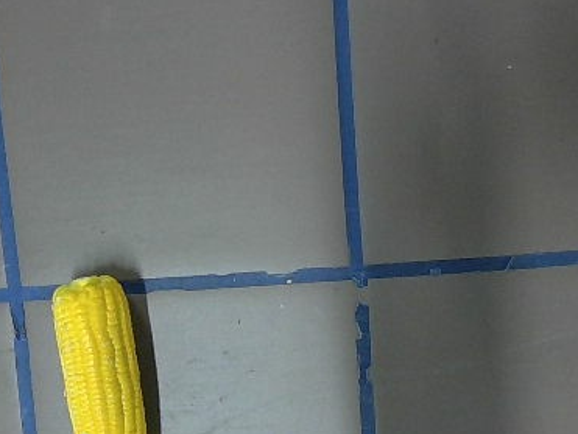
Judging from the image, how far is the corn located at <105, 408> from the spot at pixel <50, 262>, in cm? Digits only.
11.3

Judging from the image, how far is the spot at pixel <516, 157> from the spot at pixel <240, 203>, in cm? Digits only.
19.2

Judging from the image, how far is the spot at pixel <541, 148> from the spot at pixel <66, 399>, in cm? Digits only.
37.8

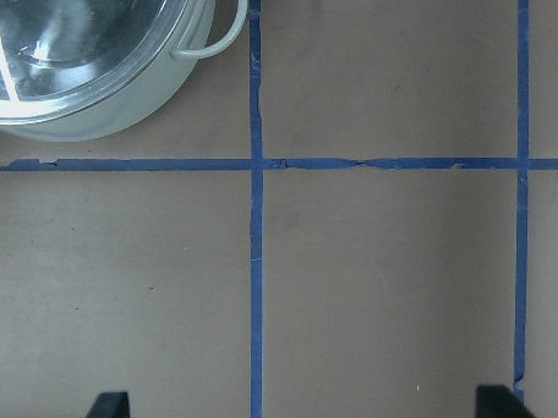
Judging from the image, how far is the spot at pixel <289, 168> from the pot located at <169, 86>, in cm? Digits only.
13.2

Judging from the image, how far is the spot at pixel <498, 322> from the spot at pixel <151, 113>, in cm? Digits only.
35.9

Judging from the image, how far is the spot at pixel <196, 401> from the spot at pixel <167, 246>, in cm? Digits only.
14.2

